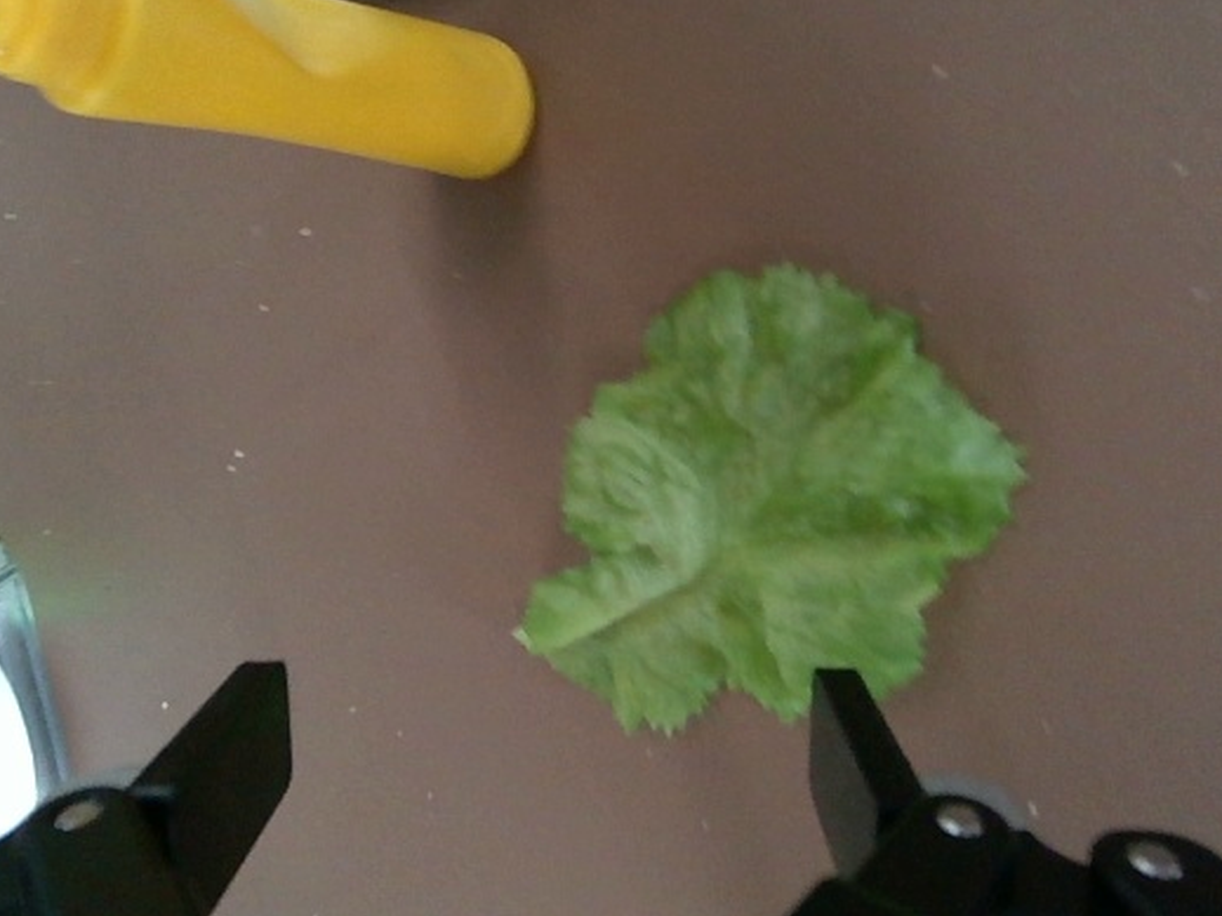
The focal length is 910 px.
Q: Quick check: width of the lettuce leaf?
A) 0.22m
B) 0.10m
A: B) 0.10m
Q: Say the depth of the yellow squeeze bottle.
A) 0.88m
B) 0.40m
C) 0.18m
D) 1.93m
A: C) 0.18m
Q: What is the distance between the camera and the lettuce leaf?
A) 0.25m
B) 0.12m
A: A) 0.25m
